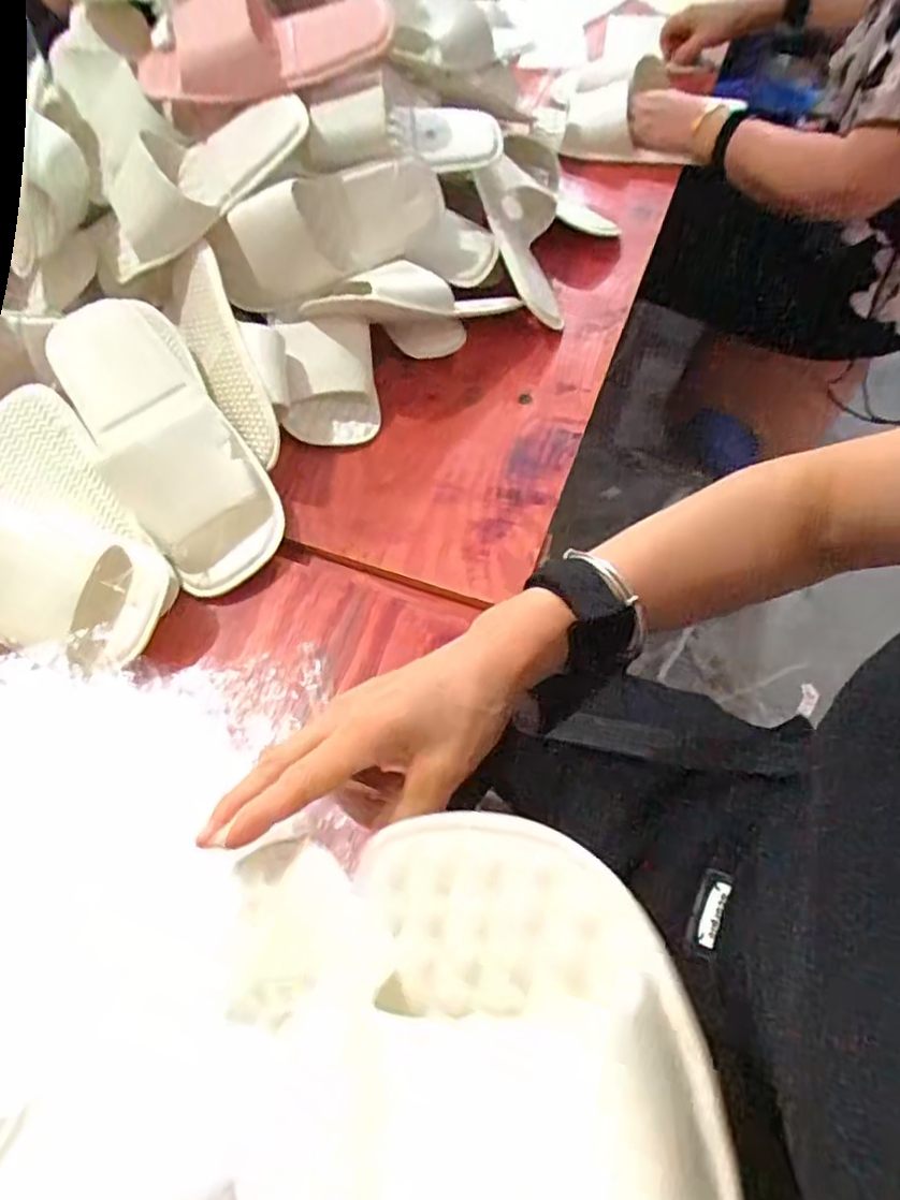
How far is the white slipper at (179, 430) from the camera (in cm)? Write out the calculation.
Edge pixels: (81, 308), (250, 578)
Actual size parallel to the image plane: about 27.0 cm
Size in the image = sqrt((250 - 81)^2 + (578 - 308)^2) = 319 px
Focal length: about 670 px
Depth = focal length * actual size / size in the image = 670 * 27.0 / 319 = 56.7 cm
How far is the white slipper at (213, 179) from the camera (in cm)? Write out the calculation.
Edge pixels: (118, 277), (306, 109)
Actual size parallel to the image plane: about 22.8 cm
Size in the image = sqrt((306 - 118)^2 + (277 - 109)^2) = 252 px
Depth = focal length * actual size / size in the image = 670 * 22.8 / 252 = 60.6 cm
